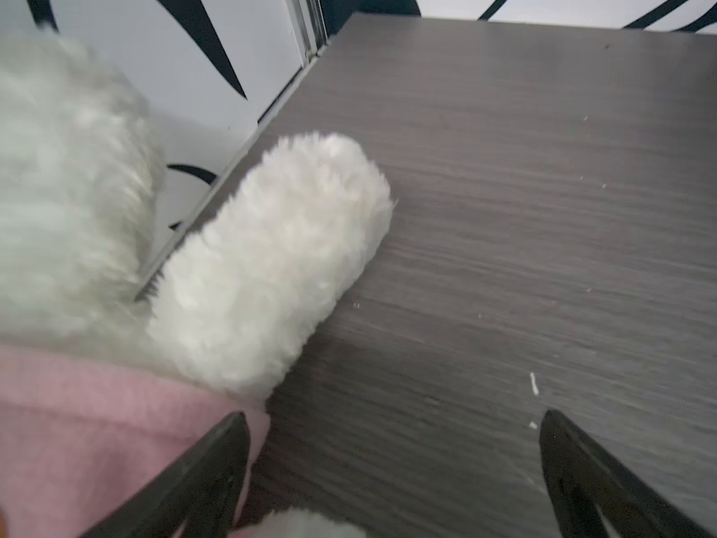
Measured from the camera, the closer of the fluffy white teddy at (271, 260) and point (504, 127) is the fluffy white teddy at (271, 260).
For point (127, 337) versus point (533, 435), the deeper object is point (533, 435).
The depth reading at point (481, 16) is 32.9 cm.
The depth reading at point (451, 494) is 12.7 cm.
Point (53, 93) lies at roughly 11.9 cm from the camera.
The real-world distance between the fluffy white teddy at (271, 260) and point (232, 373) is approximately 3.9 cm.
